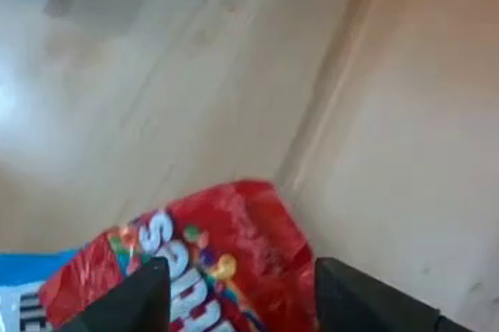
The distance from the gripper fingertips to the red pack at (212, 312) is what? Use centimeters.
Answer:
1.5 centimeters, roughly.
